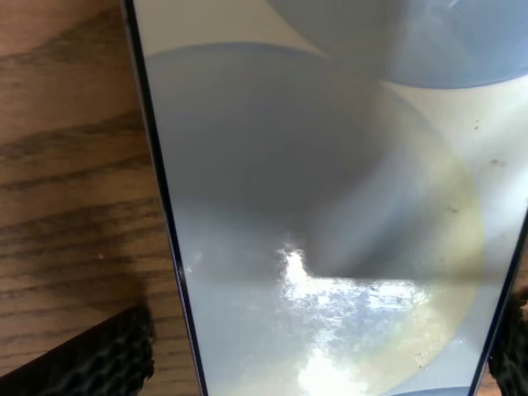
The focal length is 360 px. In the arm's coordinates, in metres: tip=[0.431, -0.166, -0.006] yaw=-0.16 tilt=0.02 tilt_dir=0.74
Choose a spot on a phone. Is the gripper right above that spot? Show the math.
Phone: pixel (330, 352)
Going straight down, the gripper lands at: (305, 325)
Offset right in the picture ≈ 0.007 m
Offset up in the picture ≈ -0.003 m
Picture right, in the arm's axes = (cos(yaw), sin(yaw)) = (cos(-0.16), sin(-0.16)) = (0.987, -0.159)
Picture up, in the arm's axes = (-sin(yaw), cos(yaw)) = (0.159, 0.987)
Move = offset right * picture right + offset up * picture up = 0.007 * (0.987, -0.159) + (-0.003) * (0.159, 0.987) = (0.006, -0.004) m
Goal = tip + move = (0.431, -0.166) + (0.006, -0.004) = (0.437, -0.170) m
Length of the move = sqrt(0.006^2 + (-0.004)^2) = 0.007 m
Lined up (within 0.02 m)? 0.007 < 0.02, so yes
